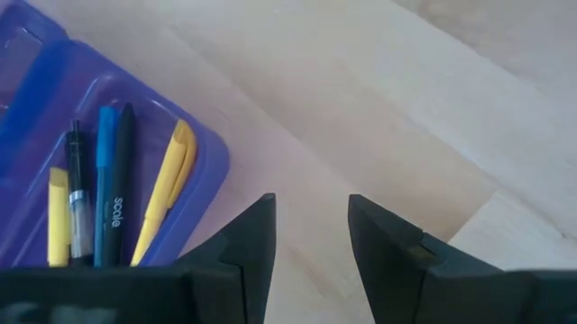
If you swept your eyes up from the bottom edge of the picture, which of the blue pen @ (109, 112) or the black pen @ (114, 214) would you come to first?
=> The black pen.
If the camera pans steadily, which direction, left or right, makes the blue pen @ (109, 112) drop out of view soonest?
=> Right.
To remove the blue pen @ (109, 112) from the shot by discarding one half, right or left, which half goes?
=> Left.
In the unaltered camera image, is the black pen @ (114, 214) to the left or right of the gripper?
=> Left.
